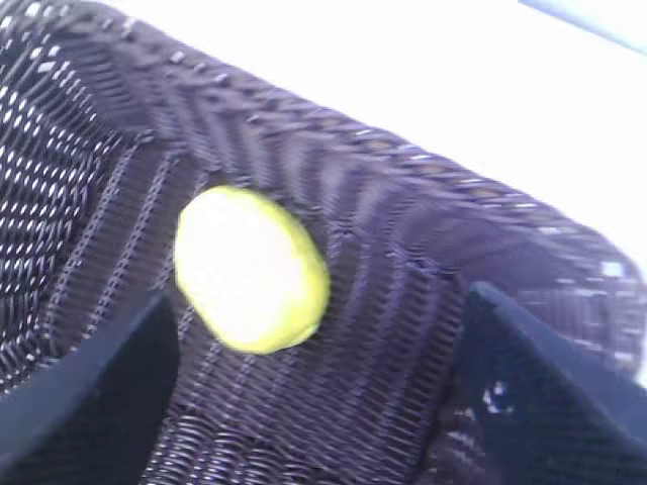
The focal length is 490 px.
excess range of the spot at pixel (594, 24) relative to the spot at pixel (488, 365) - 19 centimeters
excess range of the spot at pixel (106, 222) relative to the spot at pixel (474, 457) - 5 centimeters
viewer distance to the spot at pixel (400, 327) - 29 centimeters
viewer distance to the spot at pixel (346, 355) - 29 centimeters
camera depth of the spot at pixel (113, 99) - 28 centimeters
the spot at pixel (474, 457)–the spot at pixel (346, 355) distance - 9 centimeters
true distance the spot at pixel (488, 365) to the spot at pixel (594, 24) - 27 centimeters
